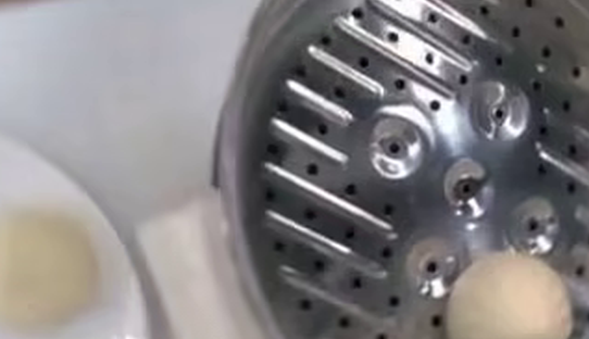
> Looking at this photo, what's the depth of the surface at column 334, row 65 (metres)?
0.355 metres
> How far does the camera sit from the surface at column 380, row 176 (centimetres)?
35.7 centimetres
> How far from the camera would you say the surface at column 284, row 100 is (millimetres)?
350 millimetres
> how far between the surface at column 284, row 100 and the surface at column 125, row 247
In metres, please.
0.175 metres
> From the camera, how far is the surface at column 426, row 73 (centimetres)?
36.6 centimetres
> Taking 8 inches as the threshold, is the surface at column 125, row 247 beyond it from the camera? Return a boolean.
true
